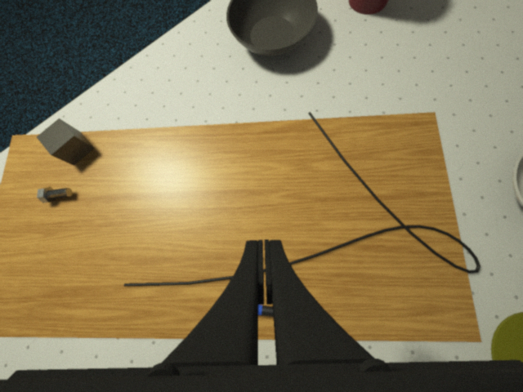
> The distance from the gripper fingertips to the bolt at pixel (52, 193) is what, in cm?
roughly 34.3 cm
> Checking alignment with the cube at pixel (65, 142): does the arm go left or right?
Looks like left.
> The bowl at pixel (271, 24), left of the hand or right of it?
right
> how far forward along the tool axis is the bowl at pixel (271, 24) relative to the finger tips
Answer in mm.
Something like 327 mm.
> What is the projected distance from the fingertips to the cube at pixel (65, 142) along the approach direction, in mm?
222 mm.
